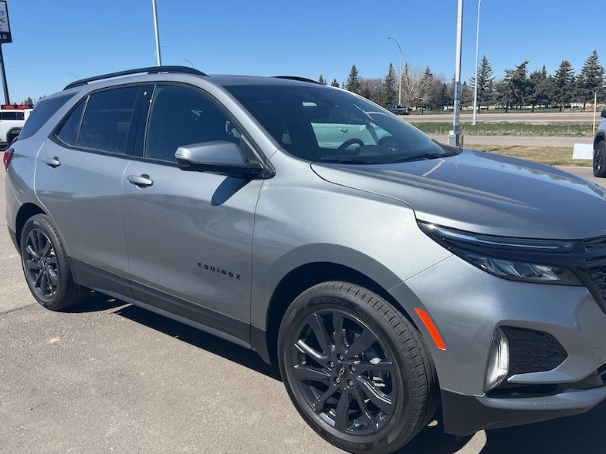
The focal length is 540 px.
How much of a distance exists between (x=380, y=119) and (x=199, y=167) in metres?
1.48

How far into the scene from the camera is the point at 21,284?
528cm

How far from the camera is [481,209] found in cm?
230

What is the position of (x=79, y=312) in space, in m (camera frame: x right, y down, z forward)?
(-1.83, 0.70, 4.51)

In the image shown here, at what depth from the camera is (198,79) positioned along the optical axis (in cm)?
336

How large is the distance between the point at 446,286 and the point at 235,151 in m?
1.29

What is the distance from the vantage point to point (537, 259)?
2128 millimetres

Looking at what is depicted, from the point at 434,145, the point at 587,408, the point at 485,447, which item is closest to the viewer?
the point at 587,408

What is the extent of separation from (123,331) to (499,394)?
290cm

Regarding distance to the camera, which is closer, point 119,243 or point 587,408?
point 587,408

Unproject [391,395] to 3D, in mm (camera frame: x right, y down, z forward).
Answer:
(394, 750, 2405)

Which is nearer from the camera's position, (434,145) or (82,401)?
(82,401)

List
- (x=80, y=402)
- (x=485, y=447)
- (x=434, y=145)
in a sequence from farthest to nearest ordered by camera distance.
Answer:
(x=434, y=145), (x=80, y=402), (x=485, y=447)

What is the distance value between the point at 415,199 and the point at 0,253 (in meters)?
5.79

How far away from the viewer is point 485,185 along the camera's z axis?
264 centimetres

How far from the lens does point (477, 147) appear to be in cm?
1982

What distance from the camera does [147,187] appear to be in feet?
11.0

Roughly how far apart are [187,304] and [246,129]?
110 centimetres

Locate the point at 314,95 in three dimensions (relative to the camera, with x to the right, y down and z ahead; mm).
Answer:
(80, -903, 3708)

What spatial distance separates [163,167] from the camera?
10.9ft

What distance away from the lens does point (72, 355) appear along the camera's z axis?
374 cm

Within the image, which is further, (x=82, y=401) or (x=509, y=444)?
(x=82, y=401)

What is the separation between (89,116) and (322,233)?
8.16ft
